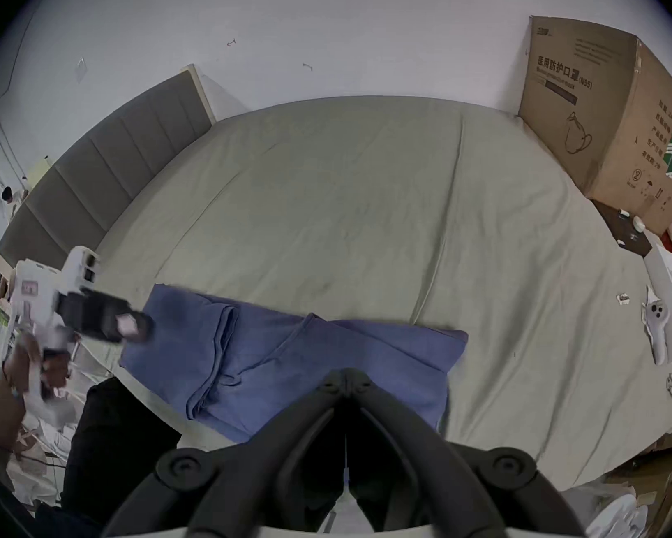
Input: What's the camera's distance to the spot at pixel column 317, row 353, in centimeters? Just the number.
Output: 24.7
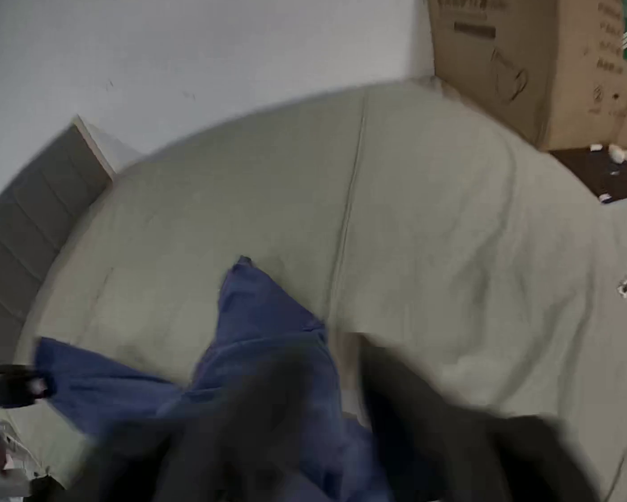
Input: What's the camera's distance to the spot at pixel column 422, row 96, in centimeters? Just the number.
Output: 55.3
